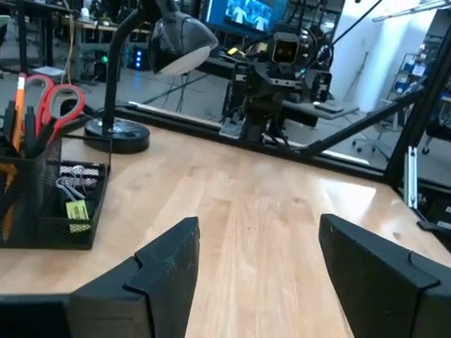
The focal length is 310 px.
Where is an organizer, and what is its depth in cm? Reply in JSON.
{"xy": [19, 200], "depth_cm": 29.9}
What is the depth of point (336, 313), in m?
0.32
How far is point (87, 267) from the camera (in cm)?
30.4
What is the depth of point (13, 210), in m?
0.30
